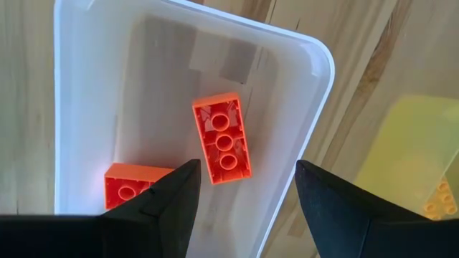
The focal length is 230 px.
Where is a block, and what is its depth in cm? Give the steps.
Position in the image: (216, 108)
Edges: (201, 142), (244, 134)
Size in the image = √((244 - 201)² + (142 - 134)²) = 44 px
Real size ≈ 3.1 cm
Depth = focal length × real size / size in the image = 230 × 3.1 / 44 = 16.2 cm
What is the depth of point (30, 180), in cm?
19.9
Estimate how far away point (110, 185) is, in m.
0.172
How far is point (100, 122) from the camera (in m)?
0.184
